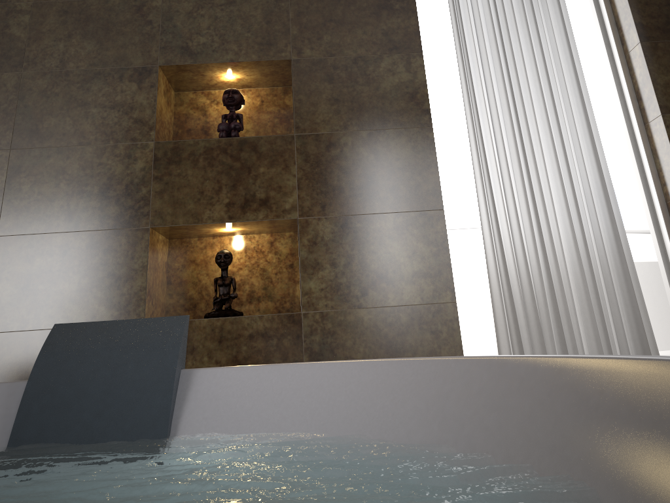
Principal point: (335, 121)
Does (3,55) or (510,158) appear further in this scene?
(3,55)

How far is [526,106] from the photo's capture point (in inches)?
95.8

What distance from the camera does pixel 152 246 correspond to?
225 cm

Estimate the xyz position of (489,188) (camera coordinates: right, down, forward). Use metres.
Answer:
(0.61, 0.27, 2.25)

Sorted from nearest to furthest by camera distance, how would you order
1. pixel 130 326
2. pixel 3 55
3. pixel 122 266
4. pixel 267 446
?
1. pixel 267 446
2. pixel 130 326
3. pixel 122 266
4. pixel 3 55

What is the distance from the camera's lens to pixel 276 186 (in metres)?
2.30

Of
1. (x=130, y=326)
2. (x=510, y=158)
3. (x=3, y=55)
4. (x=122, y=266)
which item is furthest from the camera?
(x=3, y=55)

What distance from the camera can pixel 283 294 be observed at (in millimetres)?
2427

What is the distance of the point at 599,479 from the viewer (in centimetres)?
60

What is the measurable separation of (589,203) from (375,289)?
92cm

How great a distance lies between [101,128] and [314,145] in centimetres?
90

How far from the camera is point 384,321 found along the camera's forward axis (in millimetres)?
2124

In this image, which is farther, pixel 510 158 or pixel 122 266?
pixel 510 158

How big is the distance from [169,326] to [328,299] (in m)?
0.89

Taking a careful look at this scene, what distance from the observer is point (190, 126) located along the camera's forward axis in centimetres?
270

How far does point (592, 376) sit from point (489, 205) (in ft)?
5.10

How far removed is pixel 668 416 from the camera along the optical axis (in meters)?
0.55

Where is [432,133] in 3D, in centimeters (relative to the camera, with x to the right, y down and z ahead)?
(42, 5, 240)

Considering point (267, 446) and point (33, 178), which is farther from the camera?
point (33, 178)

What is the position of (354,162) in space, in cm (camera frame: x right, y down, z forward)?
(8, 17, 235)

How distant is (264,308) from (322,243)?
0.44 meters

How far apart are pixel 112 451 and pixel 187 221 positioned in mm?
1252

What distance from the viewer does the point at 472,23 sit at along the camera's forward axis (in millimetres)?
2580
